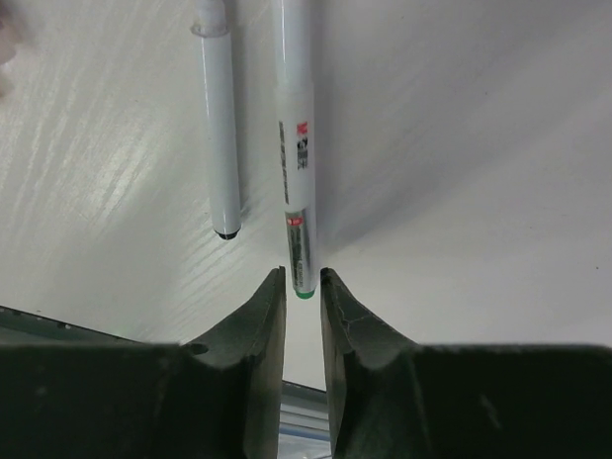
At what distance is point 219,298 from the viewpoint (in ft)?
0.601

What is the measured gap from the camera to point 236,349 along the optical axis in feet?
0.242

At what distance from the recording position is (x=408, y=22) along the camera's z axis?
89 mm

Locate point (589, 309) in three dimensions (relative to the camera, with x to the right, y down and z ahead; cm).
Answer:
(15.0, 4.2, 20.0)

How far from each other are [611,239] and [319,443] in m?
0.365

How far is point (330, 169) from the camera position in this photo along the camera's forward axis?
12.2 cm

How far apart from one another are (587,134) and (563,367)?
0.110 meters

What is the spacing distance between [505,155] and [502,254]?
0.057 m

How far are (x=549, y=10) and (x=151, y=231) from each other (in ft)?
0.452

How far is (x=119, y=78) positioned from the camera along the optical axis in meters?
0.098

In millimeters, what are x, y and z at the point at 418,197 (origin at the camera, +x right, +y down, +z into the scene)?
(39, -11, 134)

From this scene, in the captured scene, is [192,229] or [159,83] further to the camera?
[192,229]

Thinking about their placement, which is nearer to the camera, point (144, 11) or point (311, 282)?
point (144, 11)

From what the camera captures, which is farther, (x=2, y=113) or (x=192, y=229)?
(x=192, y=229)

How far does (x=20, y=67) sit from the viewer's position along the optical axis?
0.095 meters

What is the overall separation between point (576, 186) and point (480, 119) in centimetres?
5.1

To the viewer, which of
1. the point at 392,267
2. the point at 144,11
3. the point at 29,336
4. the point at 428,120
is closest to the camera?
the point at 144,11

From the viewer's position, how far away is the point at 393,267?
16.6 centimetres

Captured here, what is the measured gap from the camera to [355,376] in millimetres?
52

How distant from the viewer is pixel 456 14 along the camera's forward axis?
0.088 metres

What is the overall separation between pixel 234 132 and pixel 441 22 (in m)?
0.059

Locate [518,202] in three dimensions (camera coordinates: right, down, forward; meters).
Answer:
(0.076, -0.010, 0.137)

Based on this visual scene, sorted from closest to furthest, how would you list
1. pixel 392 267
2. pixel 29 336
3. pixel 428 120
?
1. pixel 428 120
2. pixel 392 267
3. pixel 29 336
